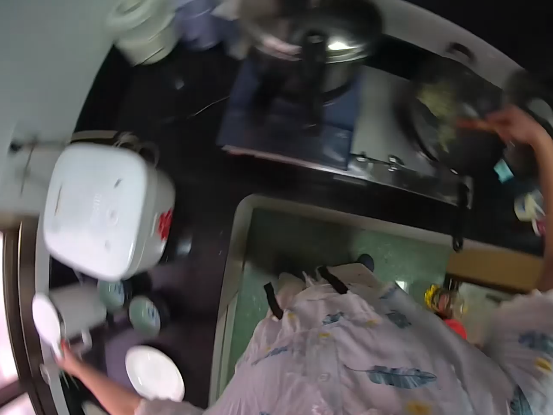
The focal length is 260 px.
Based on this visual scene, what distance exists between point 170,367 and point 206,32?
101.2 cm

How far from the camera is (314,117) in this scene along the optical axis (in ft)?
1.311

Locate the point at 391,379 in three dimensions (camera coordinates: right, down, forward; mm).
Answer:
(105, 162, 192)

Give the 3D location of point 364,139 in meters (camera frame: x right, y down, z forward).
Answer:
(0.254, -0.201, 0.725)

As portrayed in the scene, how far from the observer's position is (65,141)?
2.124 ft

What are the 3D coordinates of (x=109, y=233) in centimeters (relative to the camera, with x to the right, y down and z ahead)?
(-36.0, 5.0, 48.2)

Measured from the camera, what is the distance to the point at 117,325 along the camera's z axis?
77.2cm

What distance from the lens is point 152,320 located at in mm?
615

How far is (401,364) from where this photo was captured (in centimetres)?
20.4

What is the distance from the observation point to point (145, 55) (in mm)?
713

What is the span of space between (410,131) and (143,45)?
2.969ft

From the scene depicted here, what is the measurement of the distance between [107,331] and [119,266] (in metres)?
0.587

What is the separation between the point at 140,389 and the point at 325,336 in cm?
71.5

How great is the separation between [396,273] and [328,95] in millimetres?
1319

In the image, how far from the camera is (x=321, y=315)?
1.271ft

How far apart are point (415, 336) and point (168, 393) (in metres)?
0.743

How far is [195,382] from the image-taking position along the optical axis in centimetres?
63.1

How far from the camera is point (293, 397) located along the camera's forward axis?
0.222 m
